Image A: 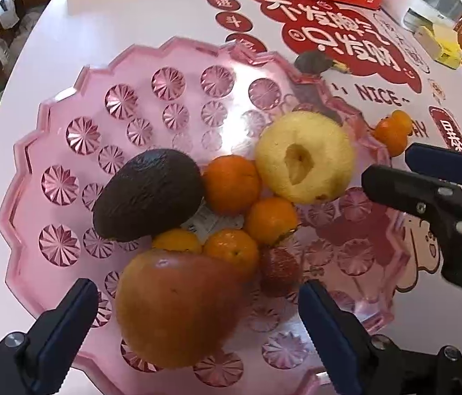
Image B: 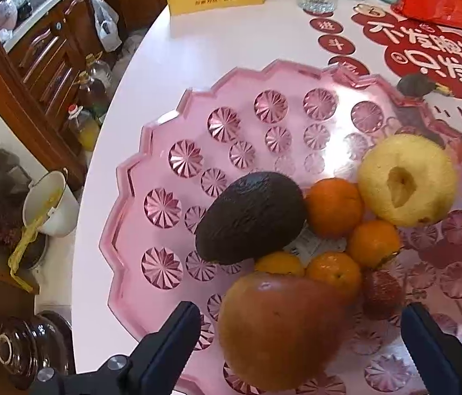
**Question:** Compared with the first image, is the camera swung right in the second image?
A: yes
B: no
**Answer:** B

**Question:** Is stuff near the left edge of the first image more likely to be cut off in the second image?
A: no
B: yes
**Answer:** A

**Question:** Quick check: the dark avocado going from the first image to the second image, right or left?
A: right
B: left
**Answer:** A

